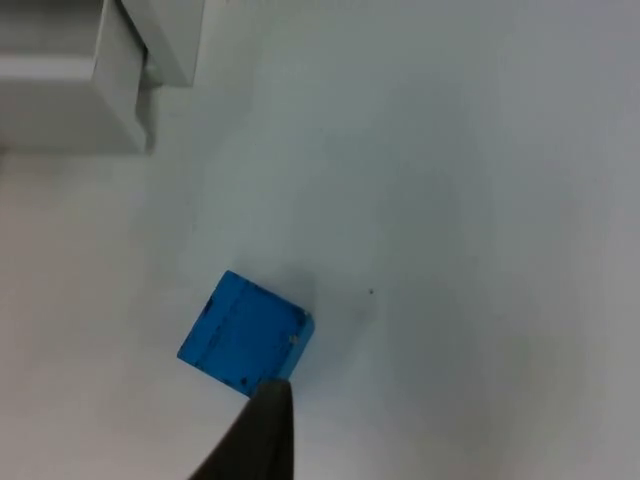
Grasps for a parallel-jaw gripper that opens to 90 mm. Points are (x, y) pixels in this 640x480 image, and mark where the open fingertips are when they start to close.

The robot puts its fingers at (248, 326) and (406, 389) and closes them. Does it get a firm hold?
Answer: No

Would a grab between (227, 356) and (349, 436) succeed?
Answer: No

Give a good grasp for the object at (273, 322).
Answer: [[197, 311], [312, 375]]

